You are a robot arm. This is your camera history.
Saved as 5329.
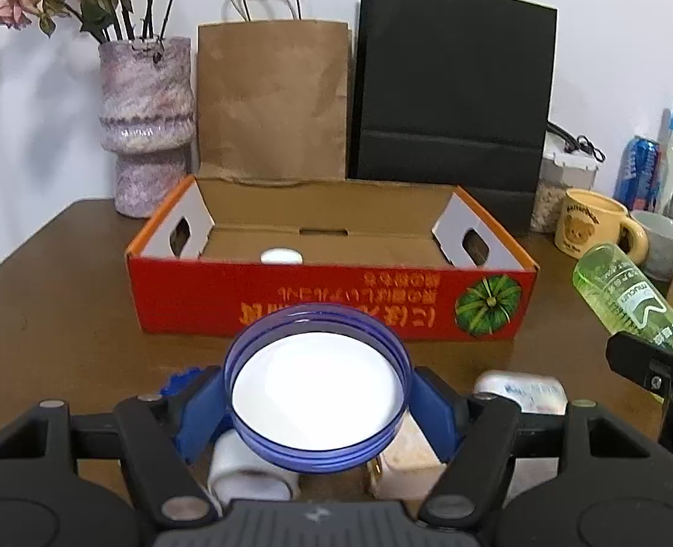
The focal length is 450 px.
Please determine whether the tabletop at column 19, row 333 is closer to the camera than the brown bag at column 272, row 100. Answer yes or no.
yes
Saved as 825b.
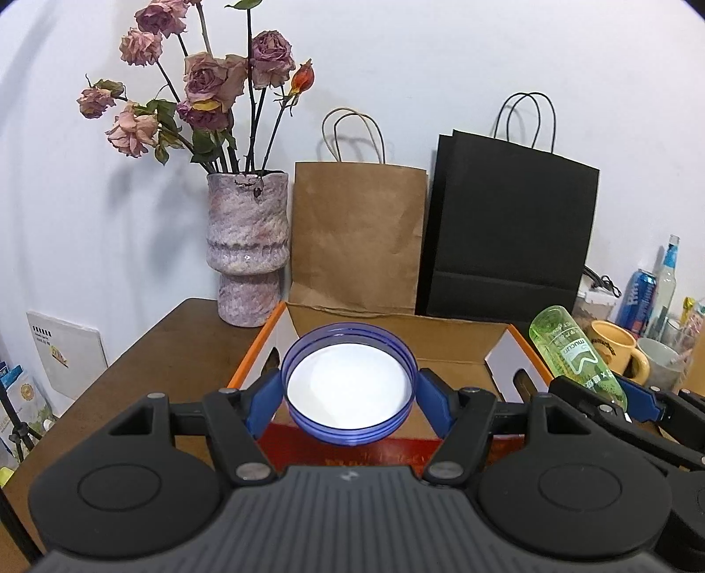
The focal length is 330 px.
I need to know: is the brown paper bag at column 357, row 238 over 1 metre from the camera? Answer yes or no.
no
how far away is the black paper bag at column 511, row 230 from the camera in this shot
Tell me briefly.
Approximately 0.424 metres.
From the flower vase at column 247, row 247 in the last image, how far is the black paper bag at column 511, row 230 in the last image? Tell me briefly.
Around 0.378 metres, point to point.
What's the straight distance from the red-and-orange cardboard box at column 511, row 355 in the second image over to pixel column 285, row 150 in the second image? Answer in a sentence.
My estimate is 0.473 metres.
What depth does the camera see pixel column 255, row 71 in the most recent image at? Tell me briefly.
Around 0.305 metres.
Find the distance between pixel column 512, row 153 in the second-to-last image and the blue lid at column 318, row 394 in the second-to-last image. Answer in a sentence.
My estimate is 0.512 metres.
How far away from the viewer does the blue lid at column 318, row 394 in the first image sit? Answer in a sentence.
It's roughly 0.151 metres from the lens.
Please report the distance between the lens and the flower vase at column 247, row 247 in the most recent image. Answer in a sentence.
The flower vase at column 247, row 247 in the most recent image sits about 0.449 metres away.
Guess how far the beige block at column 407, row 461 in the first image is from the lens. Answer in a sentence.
I'd say 0.219 metres.
